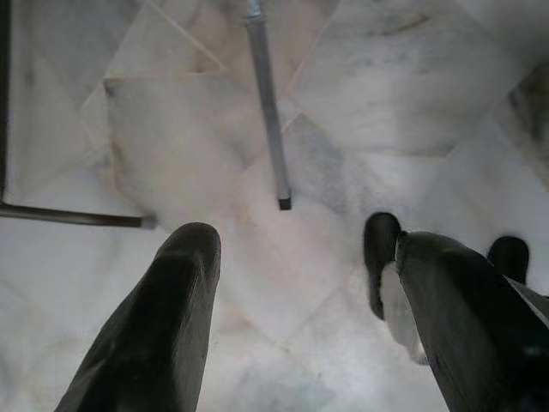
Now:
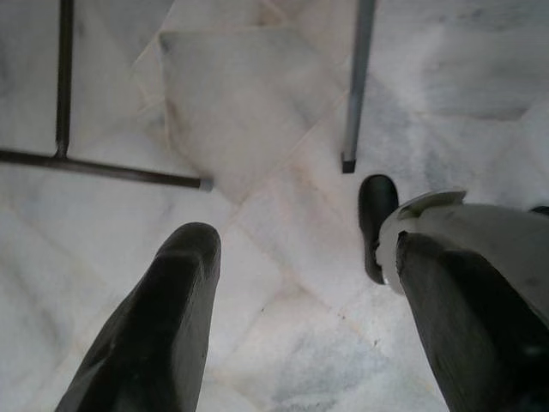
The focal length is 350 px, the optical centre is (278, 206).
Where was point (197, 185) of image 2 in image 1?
[138, 225]
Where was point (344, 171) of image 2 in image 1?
[282, 208]
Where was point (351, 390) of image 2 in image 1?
out of view
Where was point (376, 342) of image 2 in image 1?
[320, 374]
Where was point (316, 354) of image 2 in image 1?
[262, 388]
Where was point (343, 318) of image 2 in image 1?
[287, 351]
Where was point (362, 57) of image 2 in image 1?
[268, 111]
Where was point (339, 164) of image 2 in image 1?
[276, 201]
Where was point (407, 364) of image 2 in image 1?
[350, 396]
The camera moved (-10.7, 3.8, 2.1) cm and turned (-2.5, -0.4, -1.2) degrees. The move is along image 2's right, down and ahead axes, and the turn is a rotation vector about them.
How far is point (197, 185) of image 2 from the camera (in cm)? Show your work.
Match in image 1: (138, 225)
Lens distortion: small
Without the rotation = (138, 225) rotated by (2.5, 0.4, 1.2) degrees = (141, 207)
Disparity in x = 141 - 197 = -56 px
Pixels from centre = 141 - 278 = -137 px
Depth = (focal length × move right - pixels from centre × move ahead) / disparity = (350 × (-10.7) - (-137) × 2.1) / (-56) = (-3745 - (-287.7)) / (-56) = -3457.3 / (-56) = 61.7 cm
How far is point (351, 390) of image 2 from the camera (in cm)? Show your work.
Match in image 1: out of view, so can't triangulate
Depth ≈ 66.6 cm
